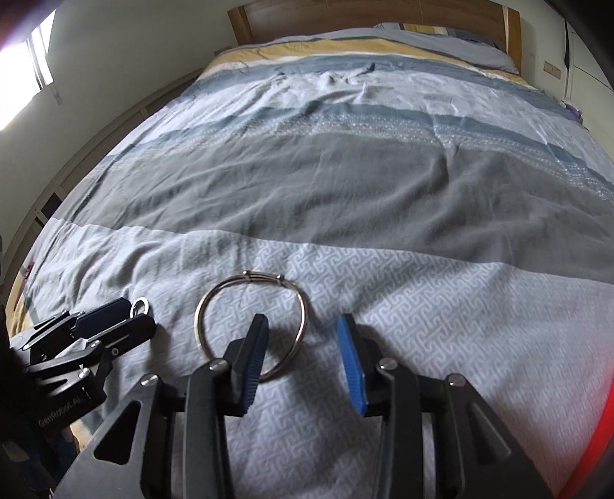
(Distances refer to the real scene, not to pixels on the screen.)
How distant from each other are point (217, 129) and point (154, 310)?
0.30 meters

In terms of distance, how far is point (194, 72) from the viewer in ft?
4.27

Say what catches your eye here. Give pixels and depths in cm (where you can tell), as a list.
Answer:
- window (27,69)
- wide bed (345,184): 17.8 cm
- pale wall (134,46)

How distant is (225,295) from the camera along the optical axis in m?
0.14

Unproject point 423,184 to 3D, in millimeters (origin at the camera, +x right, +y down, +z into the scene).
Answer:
(96, -59, 164)

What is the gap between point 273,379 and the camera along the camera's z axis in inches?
4.23

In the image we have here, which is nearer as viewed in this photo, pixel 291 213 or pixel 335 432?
pixel 335 432

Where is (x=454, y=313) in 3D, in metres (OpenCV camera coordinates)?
(0.081, 0.029, 0.106)

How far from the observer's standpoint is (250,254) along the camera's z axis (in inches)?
6.11

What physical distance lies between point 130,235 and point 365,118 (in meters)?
0.31

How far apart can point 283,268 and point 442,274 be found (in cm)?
9.6

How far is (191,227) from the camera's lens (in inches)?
7.26

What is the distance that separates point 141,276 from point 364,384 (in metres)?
0.19

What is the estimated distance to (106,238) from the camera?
0.712 ft

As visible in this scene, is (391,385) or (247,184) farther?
(247,184)

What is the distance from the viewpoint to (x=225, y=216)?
0.602 feet

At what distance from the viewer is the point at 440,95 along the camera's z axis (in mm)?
295

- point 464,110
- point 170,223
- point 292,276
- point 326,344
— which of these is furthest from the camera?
point 464,110
